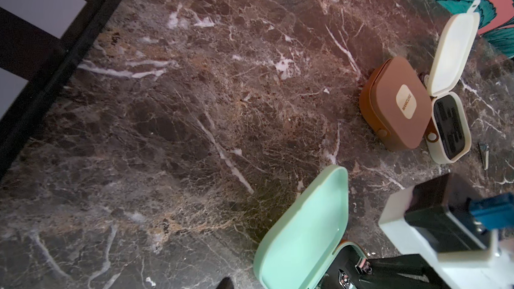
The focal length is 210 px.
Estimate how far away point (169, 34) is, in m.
0.19
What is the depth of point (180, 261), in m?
0.18
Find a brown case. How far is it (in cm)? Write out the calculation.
Location: (392, 92)
Opposite edges: (373, 72), (422, 138)
Size in the image = √((422 - 373)² + (138 - 72)²) = 82 px
Actual size ≈ 11.4 cm
Distance = focal length · actual size / size in the image = 210 · 11.4 / 82 = 29.2 cm
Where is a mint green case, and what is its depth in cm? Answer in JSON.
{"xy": [320, 210], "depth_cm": 17.2}
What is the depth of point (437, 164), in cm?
36.3
